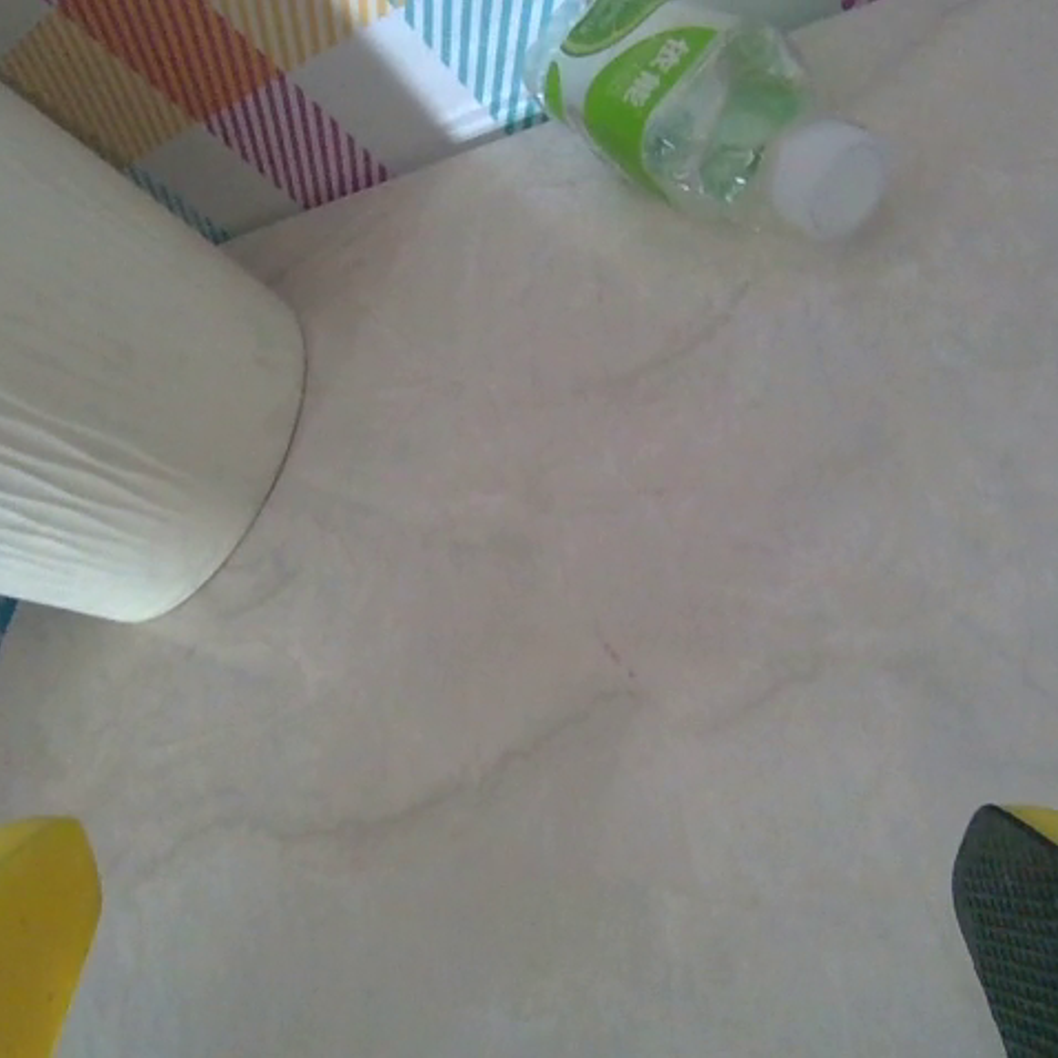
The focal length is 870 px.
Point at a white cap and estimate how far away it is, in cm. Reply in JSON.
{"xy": [824, 162], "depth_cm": 25.6}
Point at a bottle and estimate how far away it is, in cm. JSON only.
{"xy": [691, 96], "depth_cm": 28.8}
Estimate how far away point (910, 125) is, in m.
0.29
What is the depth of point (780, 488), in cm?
27.4
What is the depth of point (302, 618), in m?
0.41
